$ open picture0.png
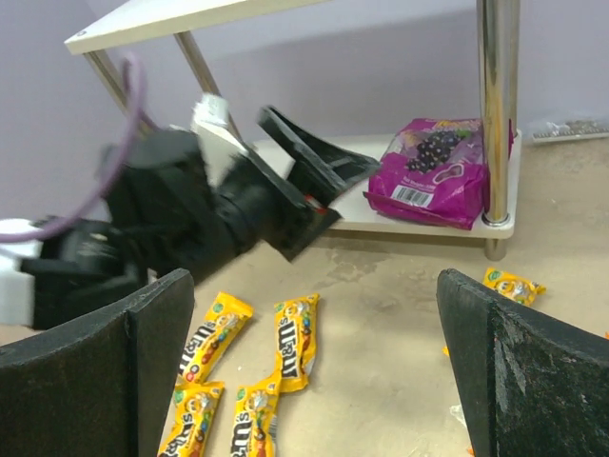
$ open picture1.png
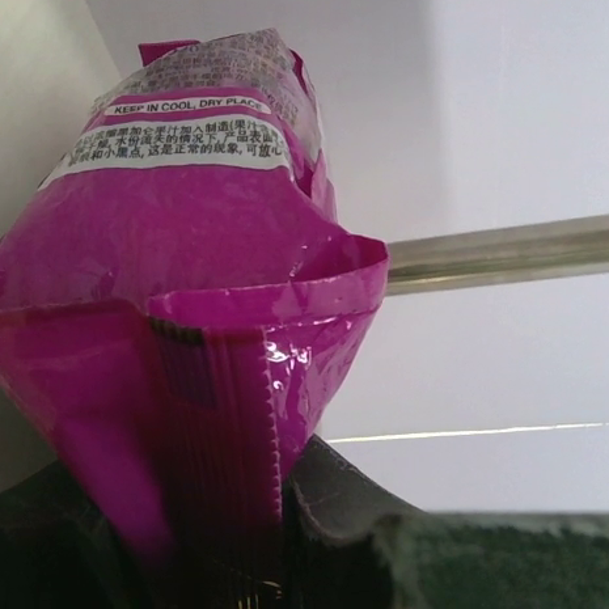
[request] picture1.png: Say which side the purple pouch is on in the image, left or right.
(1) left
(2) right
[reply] 1
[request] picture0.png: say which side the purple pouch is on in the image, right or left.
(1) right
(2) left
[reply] 1
